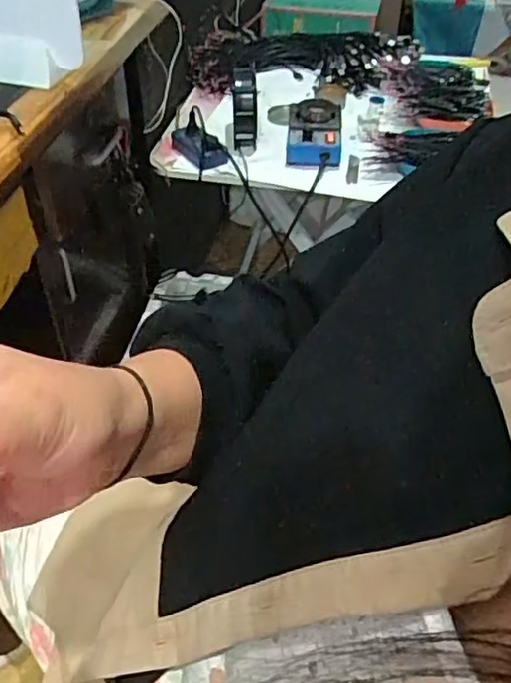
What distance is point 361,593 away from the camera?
0.807 feet

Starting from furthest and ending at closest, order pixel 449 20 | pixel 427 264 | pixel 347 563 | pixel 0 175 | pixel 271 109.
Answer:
pixel 449 20 → pixel 271 109 → pixel 0 175 → pixel 427 264 → pixel 347 563

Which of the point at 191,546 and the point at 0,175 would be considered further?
the point at 0,175

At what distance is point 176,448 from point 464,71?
117.8 centimetres

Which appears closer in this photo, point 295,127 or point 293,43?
point 295,127

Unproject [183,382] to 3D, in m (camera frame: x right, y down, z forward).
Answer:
(-0.037, 0.020, 0.320)

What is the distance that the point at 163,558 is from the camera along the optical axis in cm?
35.0

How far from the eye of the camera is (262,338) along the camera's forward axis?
1.138ft

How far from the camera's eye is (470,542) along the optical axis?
23.2 centimetres

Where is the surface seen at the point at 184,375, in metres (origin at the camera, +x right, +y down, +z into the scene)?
(-0.036, 0.017, 0.322)

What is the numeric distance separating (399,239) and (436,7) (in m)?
1.473

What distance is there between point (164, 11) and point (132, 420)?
791mm

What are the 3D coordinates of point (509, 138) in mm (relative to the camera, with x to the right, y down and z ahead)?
(128, -102, 318)

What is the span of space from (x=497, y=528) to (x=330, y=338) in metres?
0.139

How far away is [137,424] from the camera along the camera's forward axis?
277 mm

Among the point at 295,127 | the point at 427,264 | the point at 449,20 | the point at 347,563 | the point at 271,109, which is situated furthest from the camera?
the point at 449,20

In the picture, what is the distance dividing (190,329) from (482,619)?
0.663 ft

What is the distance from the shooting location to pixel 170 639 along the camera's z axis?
335mm

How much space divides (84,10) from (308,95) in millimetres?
556

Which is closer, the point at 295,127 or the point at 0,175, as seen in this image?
the point at 0,175

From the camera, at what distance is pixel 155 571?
0.355 meters

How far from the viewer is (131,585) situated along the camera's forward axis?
374mm

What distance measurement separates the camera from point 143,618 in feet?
1.160
